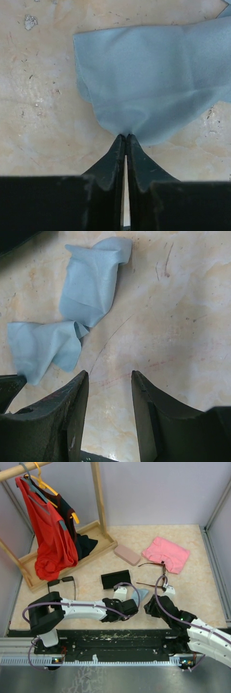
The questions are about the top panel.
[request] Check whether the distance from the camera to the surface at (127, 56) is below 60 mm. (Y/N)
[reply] N.
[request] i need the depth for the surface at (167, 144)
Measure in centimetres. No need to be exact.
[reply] 15 cm.
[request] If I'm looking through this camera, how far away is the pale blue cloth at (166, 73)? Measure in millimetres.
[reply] 134 mm.
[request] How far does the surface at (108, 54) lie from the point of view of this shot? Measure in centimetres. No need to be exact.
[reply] 13 cm.
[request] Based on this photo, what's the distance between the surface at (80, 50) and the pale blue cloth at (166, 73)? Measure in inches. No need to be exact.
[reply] 2 in.
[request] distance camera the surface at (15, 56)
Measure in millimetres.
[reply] 140 mm.
